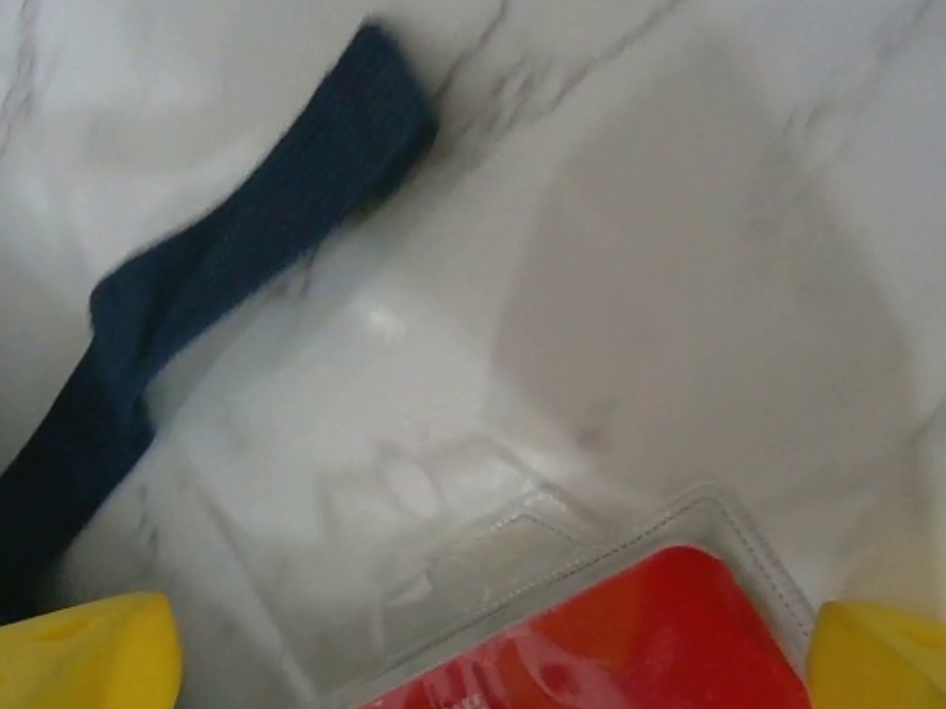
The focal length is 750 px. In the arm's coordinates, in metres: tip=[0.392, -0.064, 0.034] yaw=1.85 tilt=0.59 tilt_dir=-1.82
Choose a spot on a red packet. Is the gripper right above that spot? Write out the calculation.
Red packet: pixel (653, 685)
Spot straight below the gripper: (572, 568)
Gap right in the picture ≈ 0.014 m
Gap up in the picture ≈ -0.013 m
Picture right, in the arm's axes = (cos(yaw), sin(yaw)) = (cos(1.85), sin(1.85)) = (-0.276, 0.961)
Picture up, in the arm's axes = (-sin(yaw), cos(yaw)) = (-0.961, -0.276)
Move = gap right × picture right + gap up × picture up = 0.014 × (-0.276, 0.961) + (-0.013) × (-0.961, -0.276) = (0.009, 0.017) m
New position = tip + move = (0.392, -0.064) + (0.009, 0.017) = (0.401, -0.047) m
Distance to move = √(0.009² + 0.017²) = 0.019 m
Lined up (within 0.02 m)? 0.019 < 0.02, so yes
